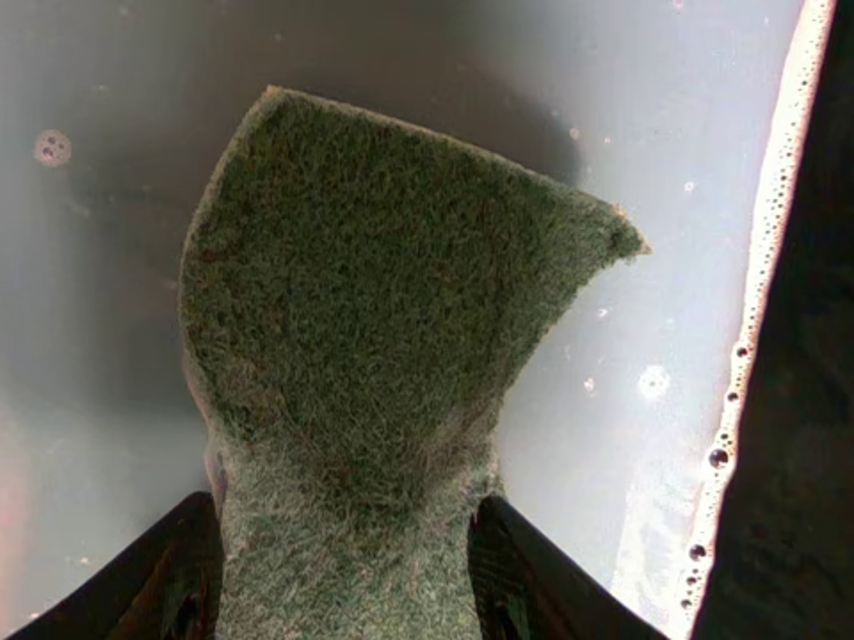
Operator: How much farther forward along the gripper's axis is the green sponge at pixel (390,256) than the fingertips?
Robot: 15 millimeters.
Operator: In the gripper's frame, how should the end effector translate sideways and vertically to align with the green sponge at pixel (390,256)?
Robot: 8 millimeters right, 42 millimeters up.
